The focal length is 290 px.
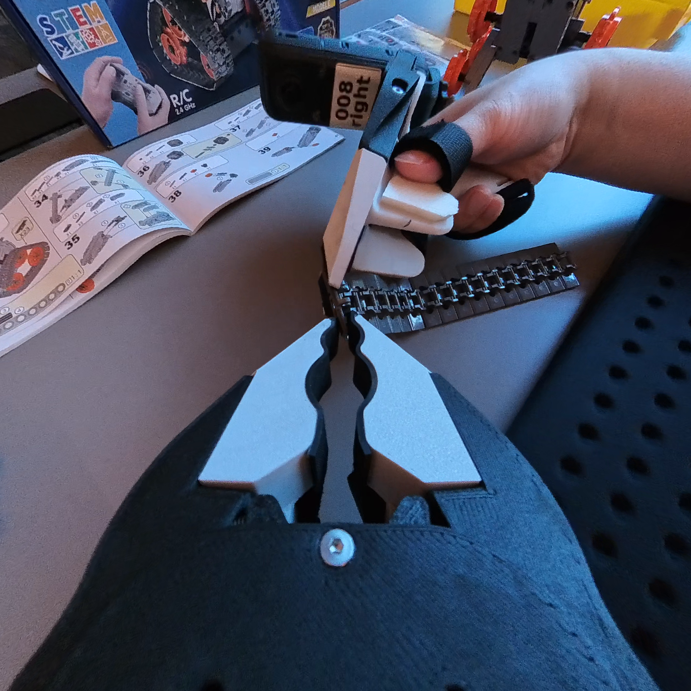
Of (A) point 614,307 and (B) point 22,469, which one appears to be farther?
(A) point 614,307

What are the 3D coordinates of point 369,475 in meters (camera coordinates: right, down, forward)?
(0.006, 0.032, 0.072)

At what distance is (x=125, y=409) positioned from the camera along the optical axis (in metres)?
0.177

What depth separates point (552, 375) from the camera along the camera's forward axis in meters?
0.172

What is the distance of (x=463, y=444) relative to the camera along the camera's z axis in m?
0.072

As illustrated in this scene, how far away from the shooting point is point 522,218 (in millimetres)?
247

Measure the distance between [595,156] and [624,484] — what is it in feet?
0.655

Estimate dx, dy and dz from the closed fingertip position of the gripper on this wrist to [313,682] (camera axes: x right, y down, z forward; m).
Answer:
(-0.004, 0.058, -0.115)

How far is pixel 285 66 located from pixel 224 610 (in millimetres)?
255

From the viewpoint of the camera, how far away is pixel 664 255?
0.201 metres

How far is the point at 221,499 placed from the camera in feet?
0.202

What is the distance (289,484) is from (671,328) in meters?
0.238

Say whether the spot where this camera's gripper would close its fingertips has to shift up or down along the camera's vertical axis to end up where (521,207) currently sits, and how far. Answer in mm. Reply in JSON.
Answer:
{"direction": "up", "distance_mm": 74}

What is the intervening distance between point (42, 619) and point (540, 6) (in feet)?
1.729

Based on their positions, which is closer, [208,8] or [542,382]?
[542,382]

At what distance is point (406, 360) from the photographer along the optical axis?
4.00 inches

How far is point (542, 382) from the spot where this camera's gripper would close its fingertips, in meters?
0.127

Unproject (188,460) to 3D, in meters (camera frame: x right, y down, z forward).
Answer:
(-0.037, 0.027, 0.069)

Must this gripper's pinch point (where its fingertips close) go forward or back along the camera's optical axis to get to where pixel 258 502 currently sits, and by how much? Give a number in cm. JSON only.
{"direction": "back", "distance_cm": 9.3}

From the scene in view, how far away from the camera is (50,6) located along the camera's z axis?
21.6 centimetres

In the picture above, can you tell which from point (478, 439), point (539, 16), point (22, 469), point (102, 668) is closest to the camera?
point (102, 668)

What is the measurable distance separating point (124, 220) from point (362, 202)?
19.8 cm

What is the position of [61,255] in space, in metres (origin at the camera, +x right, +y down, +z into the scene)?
(-0.213, -0.067, 0.217)

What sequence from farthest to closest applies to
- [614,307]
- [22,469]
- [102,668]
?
[614,307], [22,469], [102,668]

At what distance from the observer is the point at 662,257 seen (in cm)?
20.0

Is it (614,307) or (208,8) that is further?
(208,8)

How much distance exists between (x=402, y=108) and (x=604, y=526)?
0.218 m
